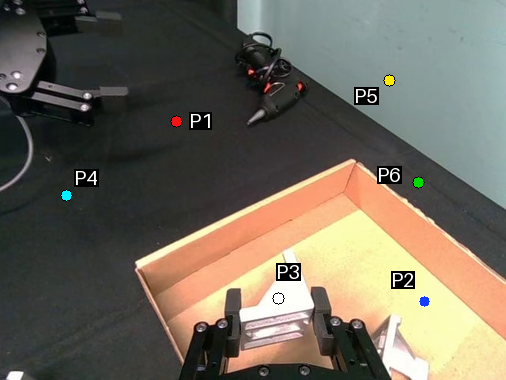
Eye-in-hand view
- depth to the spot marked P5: 0.649m
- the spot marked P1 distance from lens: 0.357m
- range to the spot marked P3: 0.150m
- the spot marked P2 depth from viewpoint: 0.233m
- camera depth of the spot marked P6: 0.324m
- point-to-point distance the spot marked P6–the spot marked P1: 0.272m
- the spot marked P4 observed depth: 0.271m
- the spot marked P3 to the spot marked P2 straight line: 0.147m
